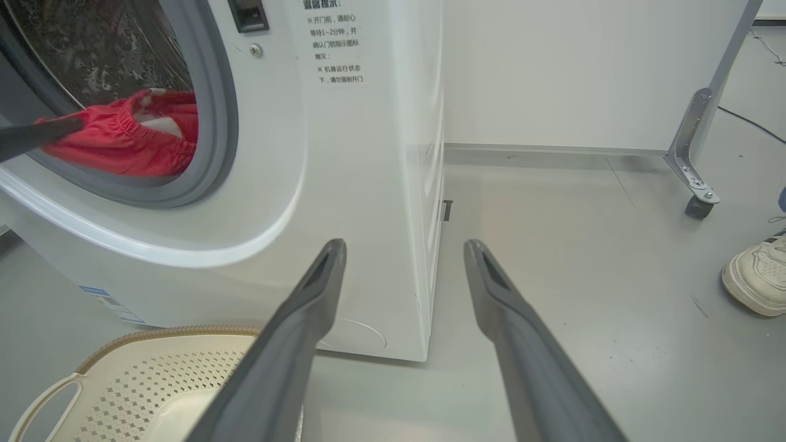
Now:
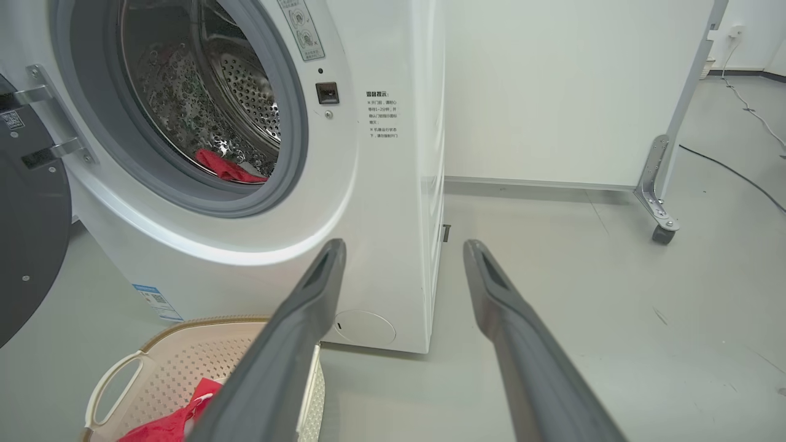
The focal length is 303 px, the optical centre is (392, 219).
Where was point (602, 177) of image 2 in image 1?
[628, 141]
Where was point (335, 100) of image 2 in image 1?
[262, 26]
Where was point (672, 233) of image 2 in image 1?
[710, 206]
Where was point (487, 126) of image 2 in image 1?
[495, 83]
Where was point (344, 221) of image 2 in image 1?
[305, 206]
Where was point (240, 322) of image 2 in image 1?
[195, 333]
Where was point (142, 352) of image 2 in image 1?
[79, 374]
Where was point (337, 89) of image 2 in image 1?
[262, 6]
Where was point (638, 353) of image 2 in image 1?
[676, 353]
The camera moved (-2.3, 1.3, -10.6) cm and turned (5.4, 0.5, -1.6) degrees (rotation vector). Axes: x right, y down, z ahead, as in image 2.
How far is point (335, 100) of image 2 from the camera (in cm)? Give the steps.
Match in image 1: (262, 26)
Lens distortion: small
Without the rotation = (262, 26) rotated by (-5.4, -0.5, 1.6) degrees = (271, 60)
Shift in x = 271 − 335 = -64 px
Pixels from centre = 271 − 392 = -121 px
Depth = (focal length × move right − pixels from centre × move ahead) ÷ shift = (303 × (-2.3) − (-121) × (-10.6)) ÷ (-64) = (-696.9 − 1282.6) ÷ (-64) = -1979.5 ÷ (-64) = 30.9 cm
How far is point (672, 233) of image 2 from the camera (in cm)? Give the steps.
Match in image 1: (710, 206)
Lens distortion: too large to triangulate
Estimated depth ≈ 70.7 cm
